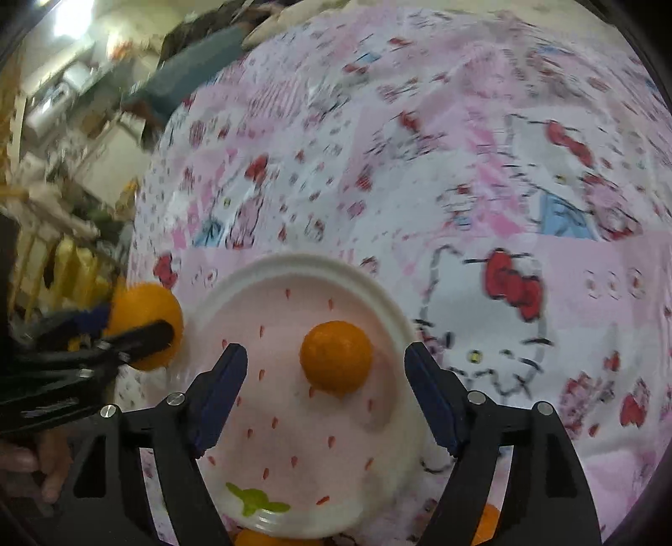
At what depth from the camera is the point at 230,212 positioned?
10.13 inches

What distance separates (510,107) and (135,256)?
55.0 centimetres

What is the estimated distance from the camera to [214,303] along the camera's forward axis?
0.200 meters

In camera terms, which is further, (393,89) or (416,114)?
(393,89)

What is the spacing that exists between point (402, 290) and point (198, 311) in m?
0.162

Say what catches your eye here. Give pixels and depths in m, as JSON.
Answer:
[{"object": "plate", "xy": [294, 262], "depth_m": 0.184}, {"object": "small orange", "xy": [336, 358], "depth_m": 0.132}]

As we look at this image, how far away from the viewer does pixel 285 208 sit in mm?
224

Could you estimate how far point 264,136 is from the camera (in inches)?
12.30

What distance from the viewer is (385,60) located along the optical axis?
0.840 ft

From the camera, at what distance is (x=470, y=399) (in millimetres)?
70

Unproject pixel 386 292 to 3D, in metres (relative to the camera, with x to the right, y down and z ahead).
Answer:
(0.035, 0.007, 0.146)

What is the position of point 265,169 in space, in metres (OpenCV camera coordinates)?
(-0.067, -0.121, 0.262)

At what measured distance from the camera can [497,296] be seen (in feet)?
0.407

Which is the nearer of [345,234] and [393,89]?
[345,234]

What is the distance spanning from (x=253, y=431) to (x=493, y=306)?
18.1cm

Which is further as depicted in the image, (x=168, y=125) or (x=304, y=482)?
(x=168, y=125)

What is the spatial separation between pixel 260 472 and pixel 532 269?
0.728ft

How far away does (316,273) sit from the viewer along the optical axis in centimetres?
17.7
